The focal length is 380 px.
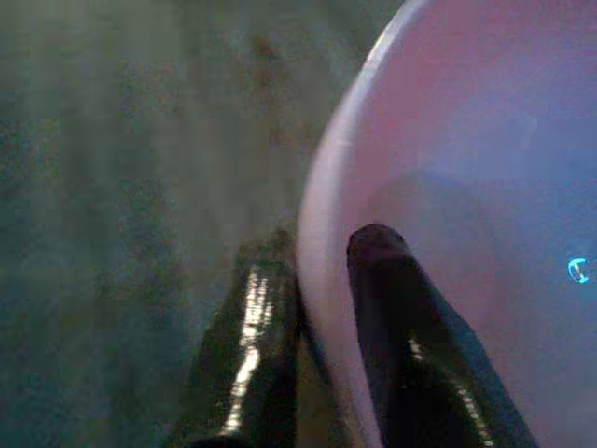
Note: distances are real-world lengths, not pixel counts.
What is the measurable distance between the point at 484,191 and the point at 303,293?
0.322 feet

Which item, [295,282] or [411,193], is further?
[411,193]

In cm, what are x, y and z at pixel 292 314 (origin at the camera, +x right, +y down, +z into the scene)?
(-0.1, 1.7, 7.0)

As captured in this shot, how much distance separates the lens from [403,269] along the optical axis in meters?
0.074

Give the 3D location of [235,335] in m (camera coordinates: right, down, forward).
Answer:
(-0.010, 0.019, 0.063)

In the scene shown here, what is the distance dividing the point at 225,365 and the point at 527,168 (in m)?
0.137

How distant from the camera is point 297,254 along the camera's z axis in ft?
0.283

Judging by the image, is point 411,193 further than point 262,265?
Yes

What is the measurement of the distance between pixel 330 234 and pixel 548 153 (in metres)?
0.110

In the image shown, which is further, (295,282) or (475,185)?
(475,185)

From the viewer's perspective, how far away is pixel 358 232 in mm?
85

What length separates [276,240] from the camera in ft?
0.386

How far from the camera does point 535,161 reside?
0.470 ft

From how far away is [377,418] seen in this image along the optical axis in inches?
2.54

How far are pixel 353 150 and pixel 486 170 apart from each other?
0.257ft

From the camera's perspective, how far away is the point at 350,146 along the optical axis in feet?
0.287

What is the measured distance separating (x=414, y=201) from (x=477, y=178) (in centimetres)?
2.8

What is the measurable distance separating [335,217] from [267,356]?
34 mm

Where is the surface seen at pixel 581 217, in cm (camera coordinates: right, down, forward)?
(11.0, 0.0, 14.6)

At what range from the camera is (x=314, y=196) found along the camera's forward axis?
0.086m

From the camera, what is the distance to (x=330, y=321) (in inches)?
2.98
